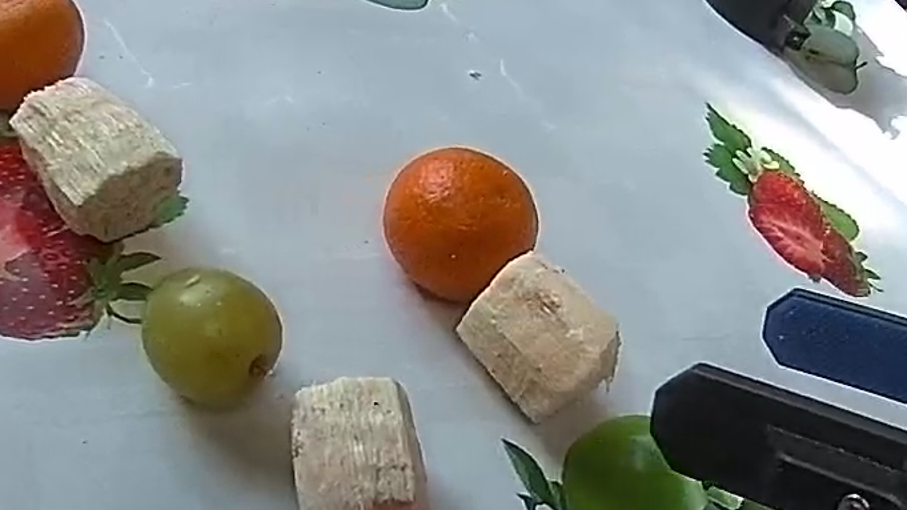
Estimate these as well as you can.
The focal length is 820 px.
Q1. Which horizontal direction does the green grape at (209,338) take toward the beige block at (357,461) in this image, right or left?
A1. right

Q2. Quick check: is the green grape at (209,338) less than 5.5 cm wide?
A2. yes

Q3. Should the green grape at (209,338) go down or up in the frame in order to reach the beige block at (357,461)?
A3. down

